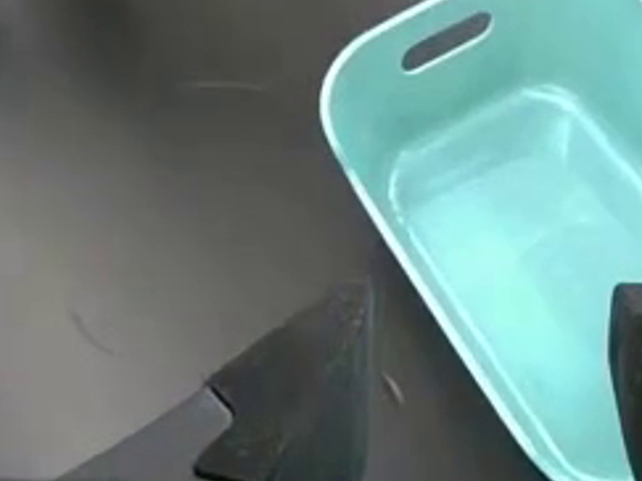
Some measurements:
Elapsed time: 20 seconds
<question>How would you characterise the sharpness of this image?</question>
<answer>The image is somewhat soft and lacks fine detail.</answer>
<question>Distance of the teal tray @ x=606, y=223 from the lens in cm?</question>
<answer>about 28.0 centimetres</answer>
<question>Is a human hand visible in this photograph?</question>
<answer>No, no human hand is visible.</answer>
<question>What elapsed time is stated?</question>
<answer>The stated elapsed time is 20 seconds.</answer>
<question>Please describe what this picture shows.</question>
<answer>The picture shows an empty teal container with a slotted handle resting on a dark grey surface, with parts of a dark gripper visible at the lower and right edges.</answer>
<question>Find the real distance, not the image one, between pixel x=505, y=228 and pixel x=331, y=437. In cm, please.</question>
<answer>about 21.6 centimetres</answer>
